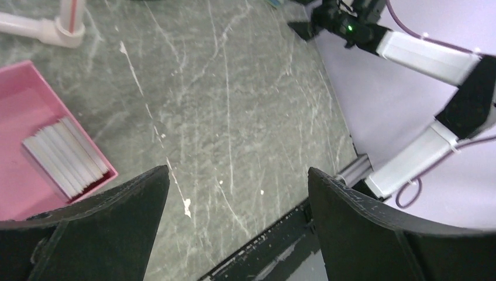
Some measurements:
Which way is the pink box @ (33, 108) from the fingertips, left or right, and how far? -> 11.2 in left
